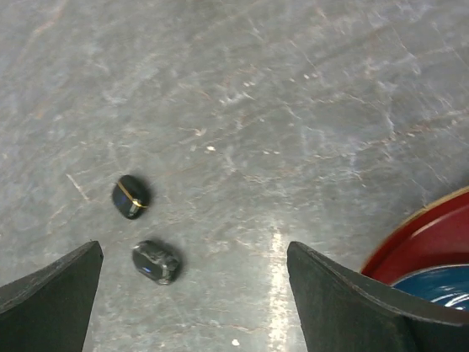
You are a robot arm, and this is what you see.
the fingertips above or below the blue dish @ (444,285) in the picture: above
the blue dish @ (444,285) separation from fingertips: 0.178 metres
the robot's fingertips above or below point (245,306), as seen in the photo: above
